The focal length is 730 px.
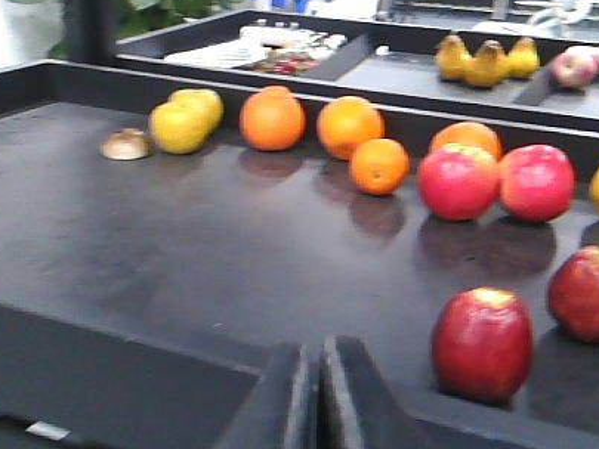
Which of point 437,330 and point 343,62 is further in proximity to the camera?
point 343,62

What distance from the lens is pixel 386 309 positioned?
67.7cm

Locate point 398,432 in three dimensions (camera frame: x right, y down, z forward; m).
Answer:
(0.012, 0.025, 0.088)

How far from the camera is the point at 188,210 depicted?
0.873m

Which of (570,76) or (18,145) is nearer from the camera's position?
(18,145)

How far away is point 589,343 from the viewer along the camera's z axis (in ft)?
2.084

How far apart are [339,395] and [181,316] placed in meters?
0.566

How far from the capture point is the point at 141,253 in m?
0.765

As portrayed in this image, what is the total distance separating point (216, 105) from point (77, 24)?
0.340m

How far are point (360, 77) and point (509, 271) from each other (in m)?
0.908

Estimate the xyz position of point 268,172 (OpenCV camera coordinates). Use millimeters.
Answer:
(-43, -73, 1021)

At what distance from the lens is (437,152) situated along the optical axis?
87.4 cm

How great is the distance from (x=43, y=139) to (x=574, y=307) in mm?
800

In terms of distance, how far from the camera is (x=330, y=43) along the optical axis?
1.789 m

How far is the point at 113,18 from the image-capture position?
4.358 ft

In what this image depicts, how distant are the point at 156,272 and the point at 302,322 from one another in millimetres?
167

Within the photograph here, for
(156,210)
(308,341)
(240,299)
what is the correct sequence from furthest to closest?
(156,210) → (240,299) → (308,341)

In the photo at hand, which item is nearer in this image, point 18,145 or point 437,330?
point 437,330

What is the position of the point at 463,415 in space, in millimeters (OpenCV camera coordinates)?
(97, 113, 432)

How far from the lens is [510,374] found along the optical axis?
525 mm

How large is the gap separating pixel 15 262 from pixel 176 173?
11.99 inches

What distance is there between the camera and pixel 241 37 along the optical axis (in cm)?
185.5

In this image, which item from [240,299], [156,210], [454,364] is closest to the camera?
[454,364]
